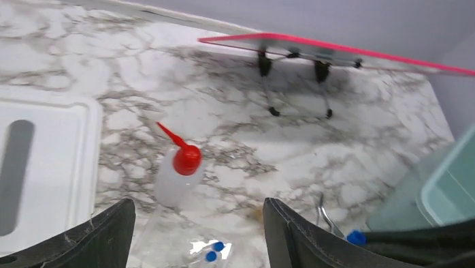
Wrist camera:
If this photo were rotated 180 degrees, would the white lid end up right of centre?
(A) no (B) yes
Answer: (B) yes
Is the white lid's center x pixel coordinate greater than the bottle at (x=179, y=179)'s?
(A) yes (B) no
Answer: (B) no
